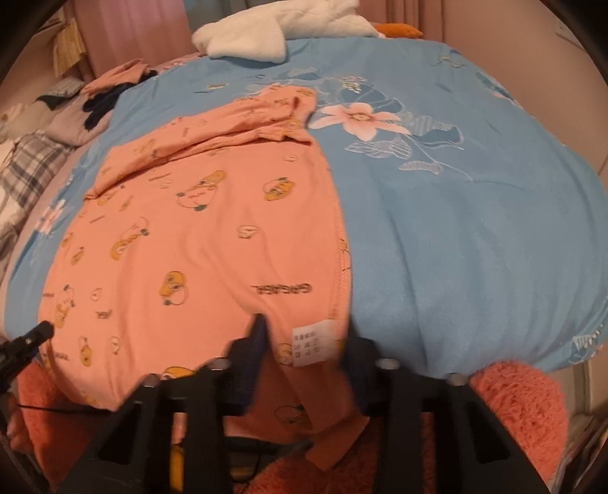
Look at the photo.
**Question:** How far is it from pixel x=407, y=96 over to pixel x=421, y=394? In centimeters, please.
**Answer:** 38.9

**Question:** How far into the scene is pixel x=331, y=404, counting from the camera? In centimeters, please.
**Answer:** 9.5

**Question:** closest to cam between pixel x=388, y=391 and pixel x=164, y=104?
**Answer:** pixel x=388, y=391

**Question:** From where the camera sits, does pixel x=379, y=283 lie nearer than pixel x=421, y=394? Answer yes or no.
**Answer:** No.

